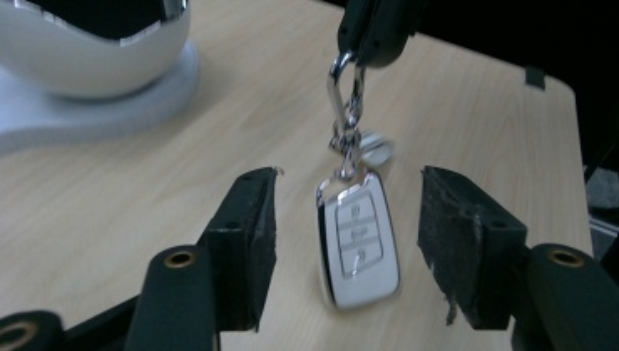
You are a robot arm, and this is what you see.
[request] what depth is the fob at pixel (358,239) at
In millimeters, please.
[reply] It's roughly 184 mm from the lens.
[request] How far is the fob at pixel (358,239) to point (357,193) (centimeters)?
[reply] Estimated: 2.4 cm.
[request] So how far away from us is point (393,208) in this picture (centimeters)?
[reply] I'd say 24.0 cm.
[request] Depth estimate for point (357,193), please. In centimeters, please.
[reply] Maybe 18.4 cm.
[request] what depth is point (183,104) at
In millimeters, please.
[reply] Close to 284 mm.
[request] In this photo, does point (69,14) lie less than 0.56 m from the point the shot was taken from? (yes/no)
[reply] yes
